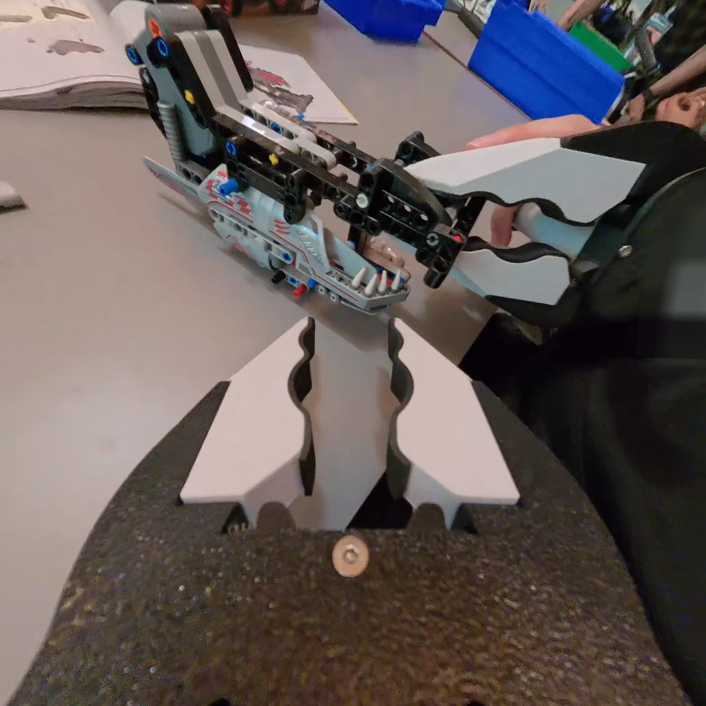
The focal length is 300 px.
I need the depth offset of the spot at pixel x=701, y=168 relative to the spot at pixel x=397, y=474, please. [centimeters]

Roughly 5.1 cm.

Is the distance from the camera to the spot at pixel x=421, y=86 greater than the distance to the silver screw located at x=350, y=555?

yes

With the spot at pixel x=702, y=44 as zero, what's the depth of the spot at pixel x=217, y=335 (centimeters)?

I'd say -112.5 cm.

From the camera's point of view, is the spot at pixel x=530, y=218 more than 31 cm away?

no

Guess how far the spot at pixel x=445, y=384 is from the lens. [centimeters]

It's 9.4 cm away.

